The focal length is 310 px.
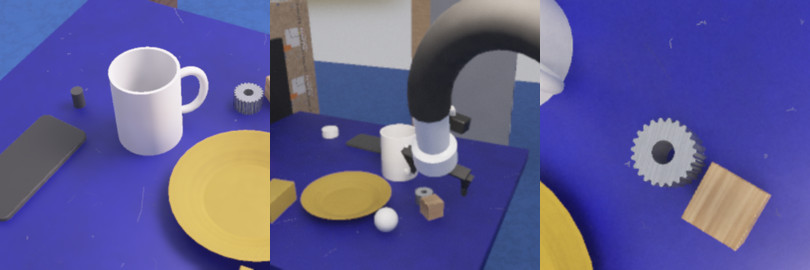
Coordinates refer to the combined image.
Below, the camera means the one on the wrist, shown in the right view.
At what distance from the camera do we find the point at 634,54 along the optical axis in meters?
0.223

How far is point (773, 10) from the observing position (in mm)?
197

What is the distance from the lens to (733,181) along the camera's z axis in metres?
0.153

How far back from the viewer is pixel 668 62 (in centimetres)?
21.4

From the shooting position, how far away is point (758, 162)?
0.182m
